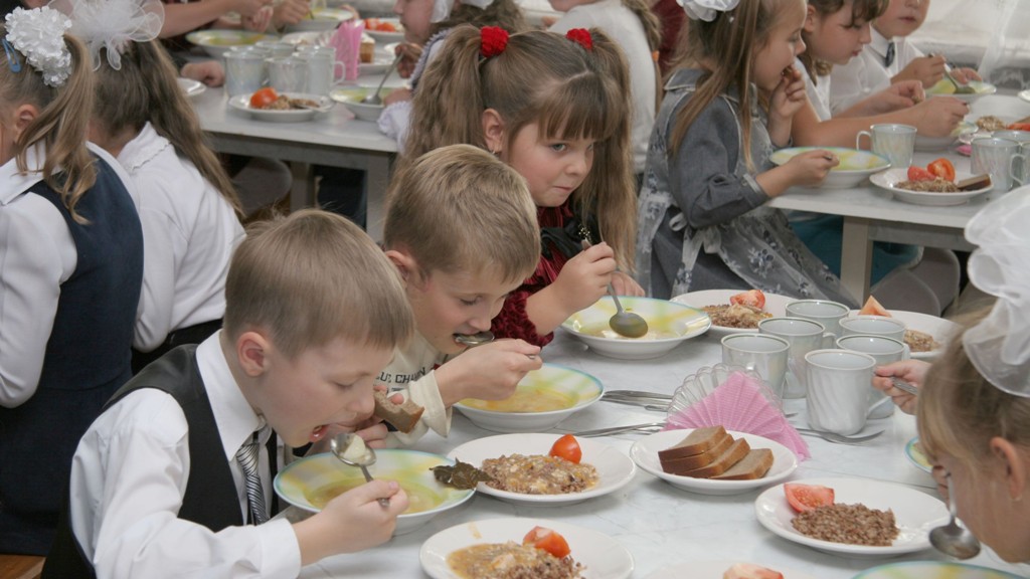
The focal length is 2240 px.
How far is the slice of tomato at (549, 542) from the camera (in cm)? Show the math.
Endpoints: (525, 534), (570, 552)
Physical size ≈ 4.7 cm
Size in the image = √((570 - 525)² + (552 - 534)²) = 48 px
Depth = focal length · physical size / size in the image = 2240 · 4.7 / 48 = 219.3 cm
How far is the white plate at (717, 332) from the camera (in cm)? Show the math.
Endpoints: (672, 300), (796, 300)
Physical size ≈ 16.6 cm
Size in the image = 796 - 672 = 124 px
Depth = focal length · physical size / size in the image = 2240 · 16.6 / 124 = 299.9 cm
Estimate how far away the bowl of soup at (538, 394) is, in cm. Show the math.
Endpoints: (479, 428), (594, 377)
Physical size ≈ 14.3 cm
Size in the image = √((594 - 479)² + (428 - 377)²) = 126 px
Depth = focal length · physical size / size in the image = 2240 · 14.3 / 126 = 254.2 cm
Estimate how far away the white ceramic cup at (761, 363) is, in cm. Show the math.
Endpoints: (721, 360), (788, 360)
Physical size ≈ 7.6 cm
Size in the image = 788 - 721 = 67 px
Depth = focal length · physical size / size in the image = 2240 · 7.6 / 67 = 254.1 cm
